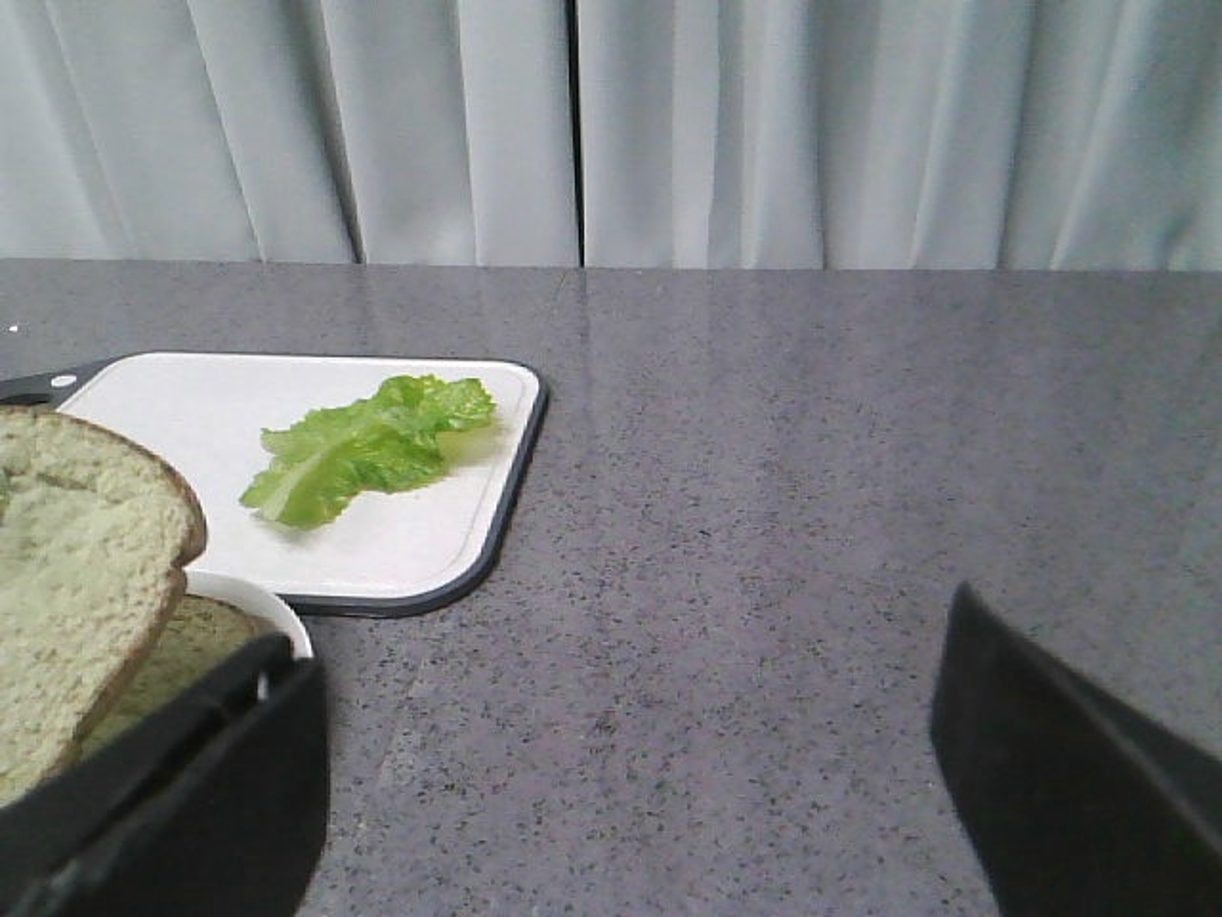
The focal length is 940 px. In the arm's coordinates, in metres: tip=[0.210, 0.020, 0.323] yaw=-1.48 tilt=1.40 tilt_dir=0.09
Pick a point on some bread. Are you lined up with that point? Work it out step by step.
Bread: pixel (104, 526)
Going straight down, the gripper lands: below the picture
Error right in the picture ≈ -0.190 m
Error up in the picture ≈ 0.194 m
Picture right, in the arm's axes = (cos(yaw), sin(yaw)) = (cos(-1.48), sin(-1.48)) = (0.091, -0.996)
Picture up, in the arm's axes = (-sin(yaw), cos(yaw)) = (0.996, 0.091)
Move = error right × picture right + error up × picture up = -0.190 × (0.091, -0.996) + 0.194 × (0.996, 0.091) = (0.176, 0.207) m
New position = tip + move = (0.210, 0.020) + (0.176, 0.207) = (0.386, 0.227) m
Length of the move = √(0.176² + 0.207²) = 0.272 m
Lined up (within 0.02 m)? 0.272 ≥ 0.02, so no
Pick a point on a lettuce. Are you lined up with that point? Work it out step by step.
Lettuce: pixel (375, 444)
Going straight down, the gripper lands: below the picture
Error right in the picture ≈ -0.143 m
Error up in the picture ≈ 0.368 m
Picture right, in the arm's axes = (cos(yaw), sin(yaw)) = (cos(-1.48), sin(-1.48)) = (0.091, -0.996)
Picture up, in the arm's axes = (-sin(yaw), cos(yaw)) = (0.996, 0.091)
Move = error right × picture right + error up × picture up = -0.143 × (0.091, -0.996) + 0.368 × (0.996, 0.091) = (0.354, 0.176) m
New position = tip + move = (0.210, 0.020) + (0.354, 0.176) = (0.564, 0.196) m
Length of the move = √(0.354² + 0.176²) = 0.395 m
Lined up (within 0.02 m)? 0.395 ≥ 0.02, so no
